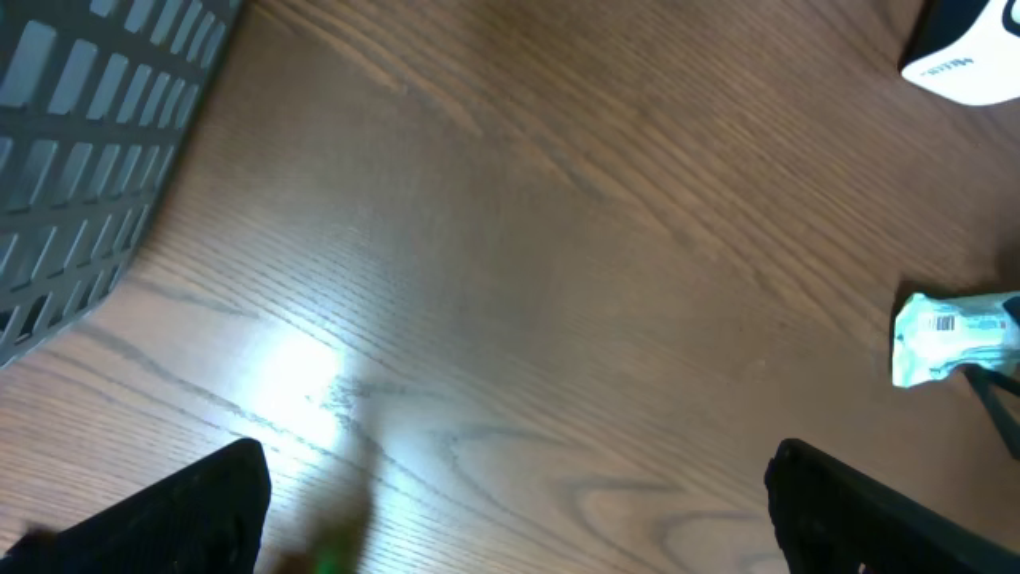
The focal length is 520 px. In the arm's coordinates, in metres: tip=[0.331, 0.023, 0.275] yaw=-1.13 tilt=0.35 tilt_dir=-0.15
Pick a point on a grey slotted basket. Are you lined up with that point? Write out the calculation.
Grey slotted basket: pixel (107, 61)
Spot straight below the gripper: (433, 268)
Offset right in the picture: about -0.126 m
Offset up in the picture: about 0.099 m
Picture right, in the arm's axes = (cos(yaw), sin(yaw)) = (cos(-1.13), sin(-1.13)) = (0.427, -0.904)
Picture up, in the arm's axes = (-sin(yaw), cos(yaw)) = (0.904, 0.427)
Move = offset right * picture right + offset up * picture up = -0.126 * (0.427, -0.904) + 0.099 * (0.904, 0.427) = (0.036, 0.156) m
Target = tip + move = (0.331, 0.023) + (0.036, 0.156) = (0.367, 0.179) m
Length of the move = sqrt(0.036^2 + 0.156^2) = 0.160 m
Lined up (within 0.02 m)? 0.160 >= 0.02, so no
